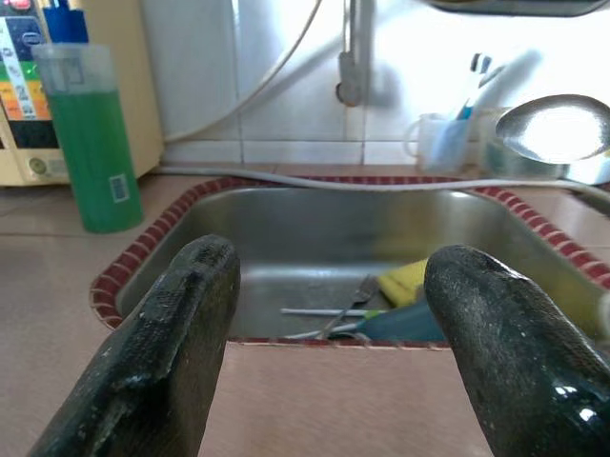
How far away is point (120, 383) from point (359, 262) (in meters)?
0.532

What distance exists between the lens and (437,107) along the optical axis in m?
0.565

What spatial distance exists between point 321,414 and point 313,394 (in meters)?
0.013

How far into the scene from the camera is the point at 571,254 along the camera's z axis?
1.136 ft

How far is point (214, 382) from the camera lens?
0.084m

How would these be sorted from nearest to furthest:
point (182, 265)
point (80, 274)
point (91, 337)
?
point (182, 265) < point (91, 337) < point (80, 274)

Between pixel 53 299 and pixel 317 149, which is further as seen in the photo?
pixel 317 149

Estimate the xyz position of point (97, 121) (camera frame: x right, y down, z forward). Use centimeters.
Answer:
(-18.9, -9.6, 34.3)

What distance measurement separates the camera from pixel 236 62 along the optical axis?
1.806ft

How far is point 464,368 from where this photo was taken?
0.083 m

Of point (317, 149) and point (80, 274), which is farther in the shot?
point (317, 149)

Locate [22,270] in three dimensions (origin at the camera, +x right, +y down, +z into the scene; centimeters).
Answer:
(-23.8, 3.6, 31.7)

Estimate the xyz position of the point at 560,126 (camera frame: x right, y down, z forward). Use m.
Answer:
(0.133, -0.053, 0.199)

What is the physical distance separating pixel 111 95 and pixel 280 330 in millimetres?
328

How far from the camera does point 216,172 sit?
0.547 m

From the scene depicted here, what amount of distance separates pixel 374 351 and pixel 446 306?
0.489 feet

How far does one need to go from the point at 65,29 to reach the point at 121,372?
0.369 meters

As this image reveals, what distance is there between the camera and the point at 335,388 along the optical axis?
204 millimetres

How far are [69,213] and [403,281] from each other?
0.424 meters

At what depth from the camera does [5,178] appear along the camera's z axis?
1.465 feet

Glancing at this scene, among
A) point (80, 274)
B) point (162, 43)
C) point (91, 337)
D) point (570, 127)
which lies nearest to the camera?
point (570, 127)

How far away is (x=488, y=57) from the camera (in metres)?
0.462
